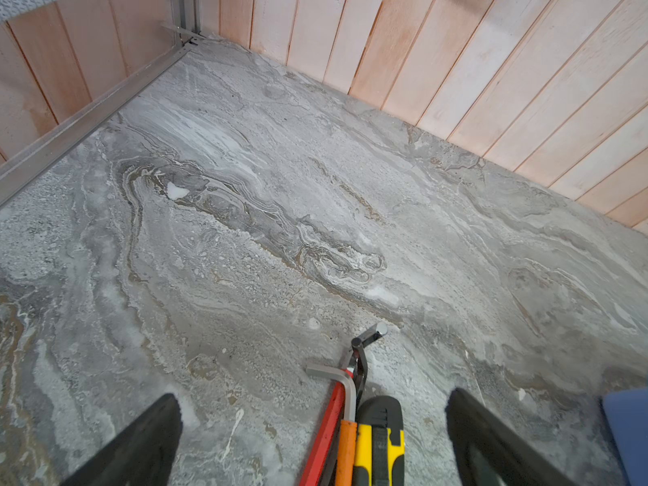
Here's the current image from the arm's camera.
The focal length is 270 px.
Length of the straight line joining the point at <452, 423> and the point at <316, 149>?
a: 71.3 centimeters
b: 48.7 centimeters
c: 33.3 centimeters
c
What's the camera depth reading for the point at <71, 370>?
a: 17.3 centimeters
b: 7.6 centimeters
c: 25.9 centimeters
d: 11.5 centimeters
a
Please tell me the depth of the point at <370, 271> as seen from the camera.
a: 43.6 centimeters
b: 29.2 centimeters
b
What's the distance from my viewpoint to the point at <452, 423>?
a: 9.0 centimeters
b: 3.5 centimeters
c: 2.2 centimeters
d: 5.6 centimeters
a
The point at <122, 332> and the point at <71, 370>: distance?
a: 3.4 centimeters
b: 1.6 centimeters
c: 0.7 centimeters
a
Which sits further from the lens, the point at <122, 332> or the point at <316, 149>?
a: the point at <316, 149>
b: the point at <122, 332>
a
what's the real distance the point at <196, 169> to the point at <370, 271>
a: 30.2 centimeters
b: 21.3 centimeters
b
